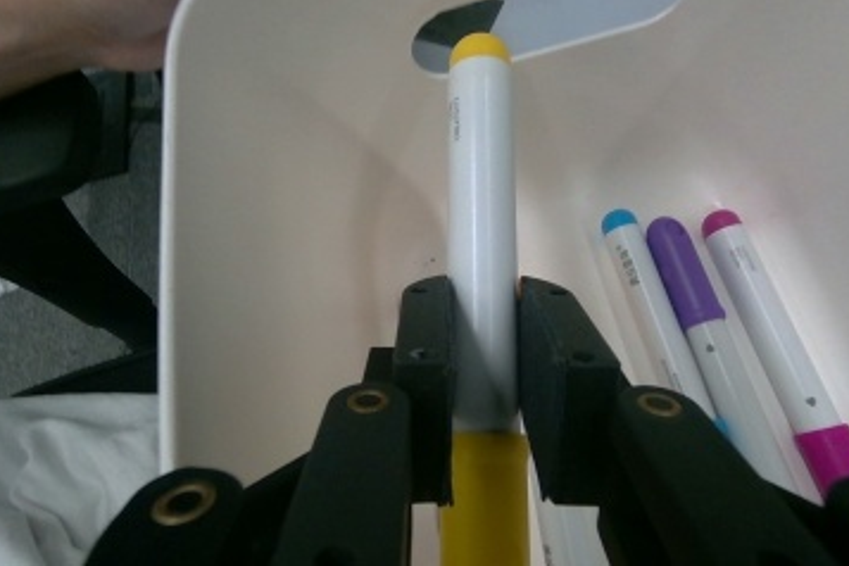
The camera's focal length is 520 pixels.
Question: Please give distance of the pink cap near (721, 217) from the blue cap near (619, 217). No need to be exact.
Answer: 4cm

Question: how long the purple cap near (676, 258) is? No need to be exact.
Answer: 4cm

Question: Can the hand, opened 3cm, get around the purple cap near (676, 258)?
Answer: Yes

